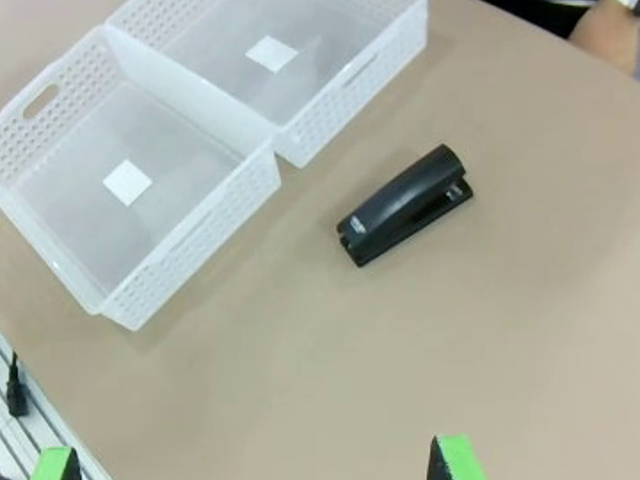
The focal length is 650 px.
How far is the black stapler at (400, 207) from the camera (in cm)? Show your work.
True span ≈ 11.5 cm
Endpoints: (344, 245), (462, 166)
Apparent span = √((462 - 344)² + (245 - 166)²) = 142 px
Distance from the camera = focal length × true span / apparent span = 650 × 11.5 / 142 = 52.6 cm
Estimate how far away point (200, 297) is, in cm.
56.4
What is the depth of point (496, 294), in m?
0.48
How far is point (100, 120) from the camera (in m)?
0.70
